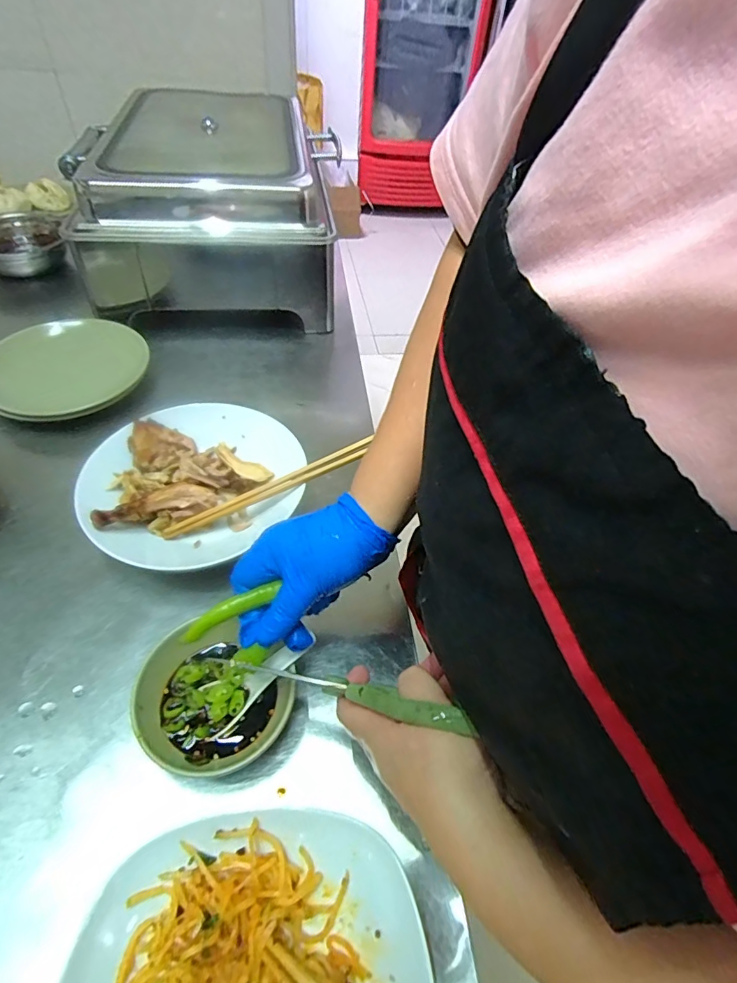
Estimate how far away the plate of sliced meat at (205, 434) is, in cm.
50.5
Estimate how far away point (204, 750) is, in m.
0.350
